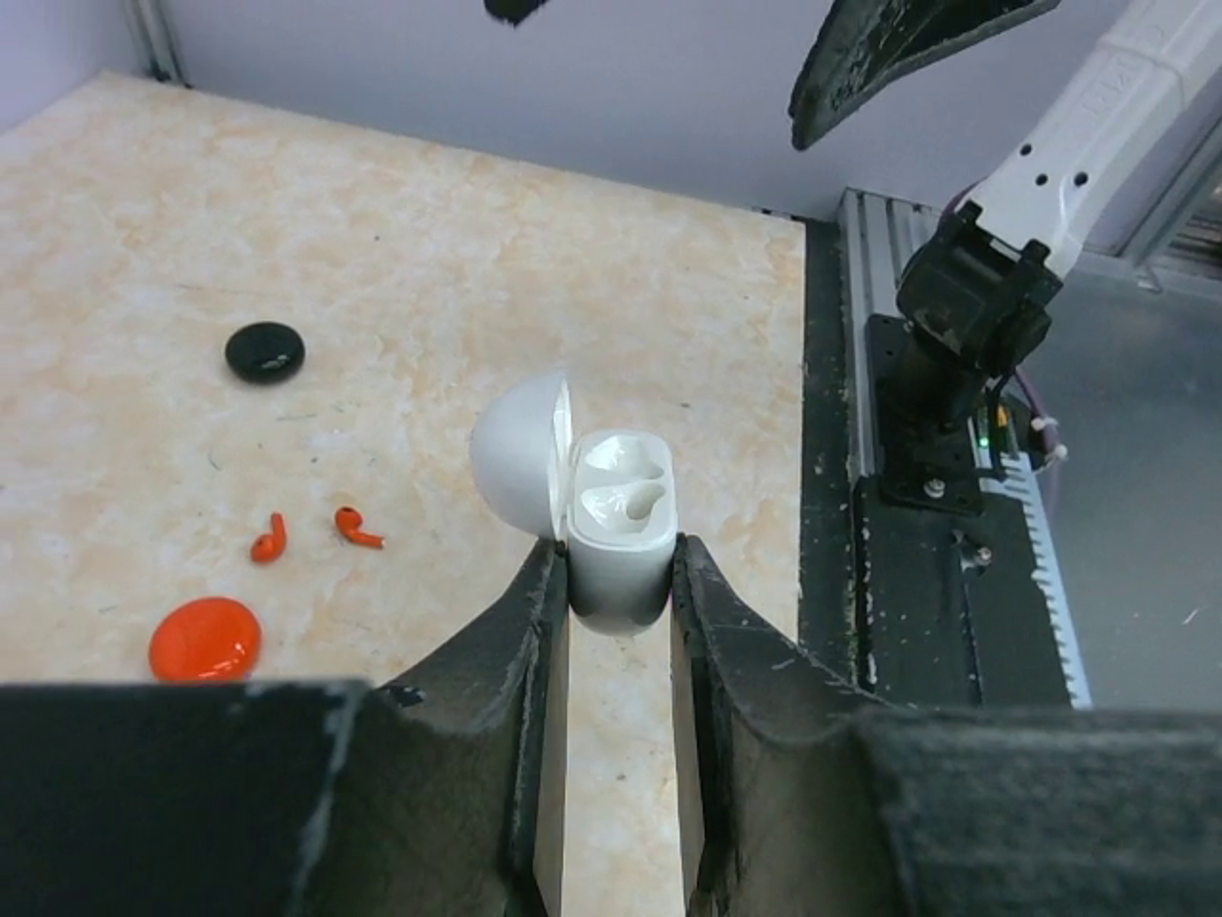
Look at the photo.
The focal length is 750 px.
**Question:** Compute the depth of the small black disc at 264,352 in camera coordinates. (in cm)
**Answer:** The camera is 48.6 cm from the small black disc at 264,352.

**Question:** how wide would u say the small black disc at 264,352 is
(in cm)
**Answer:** My estimate is 4.8 cm.

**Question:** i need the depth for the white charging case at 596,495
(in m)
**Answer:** Roughly 0.138 m.

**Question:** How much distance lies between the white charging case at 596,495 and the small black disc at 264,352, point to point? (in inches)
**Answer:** approx 16.7 in

